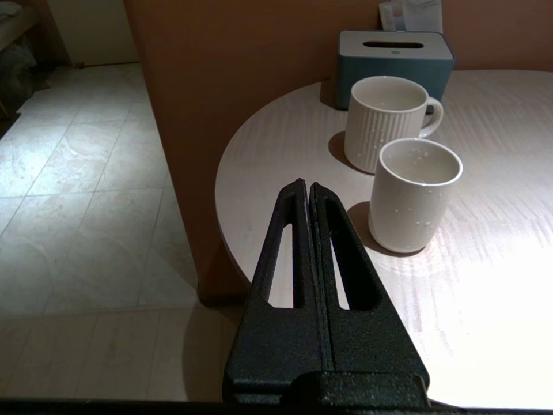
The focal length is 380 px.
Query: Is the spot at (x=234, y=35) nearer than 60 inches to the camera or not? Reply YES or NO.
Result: YES.
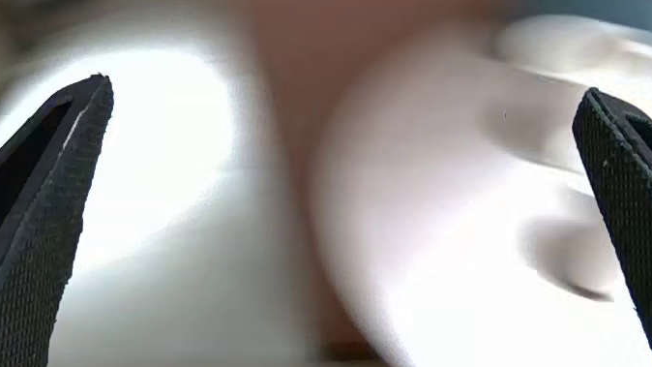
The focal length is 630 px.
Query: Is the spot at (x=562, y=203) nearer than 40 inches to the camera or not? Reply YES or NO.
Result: YES.
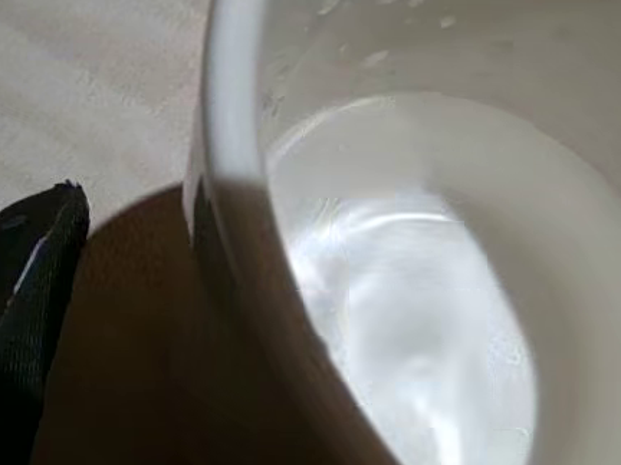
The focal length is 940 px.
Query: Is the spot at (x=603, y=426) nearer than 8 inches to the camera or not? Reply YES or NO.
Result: YES.
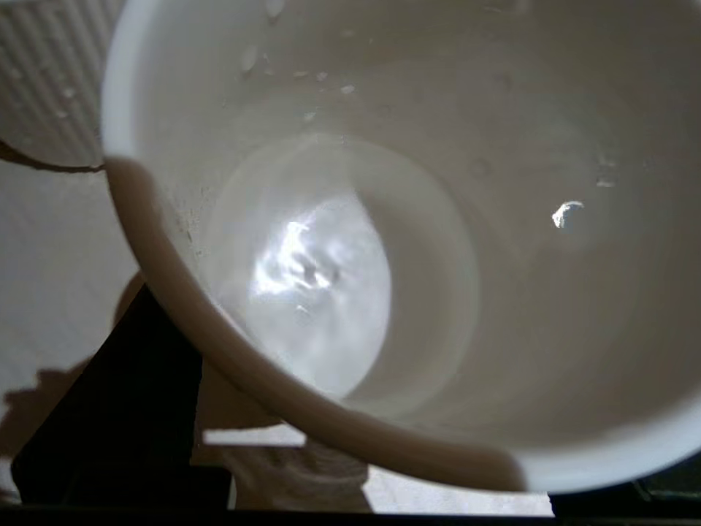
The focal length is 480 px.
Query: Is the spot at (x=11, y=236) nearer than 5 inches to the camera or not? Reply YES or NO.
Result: NO.
